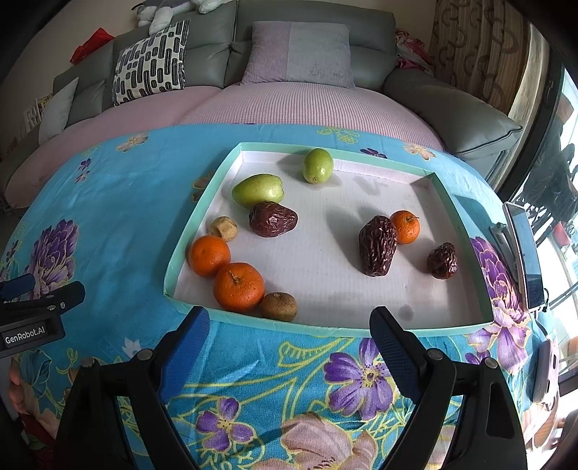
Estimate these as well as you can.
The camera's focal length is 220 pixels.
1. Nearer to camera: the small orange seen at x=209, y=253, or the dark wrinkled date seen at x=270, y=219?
The small orange.
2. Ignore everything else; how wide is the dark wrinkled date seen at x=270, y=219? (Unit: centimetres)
About 4.5 cm.
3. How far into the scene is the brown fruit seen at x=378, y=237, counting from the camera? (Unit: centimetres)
About 18.5 cm.
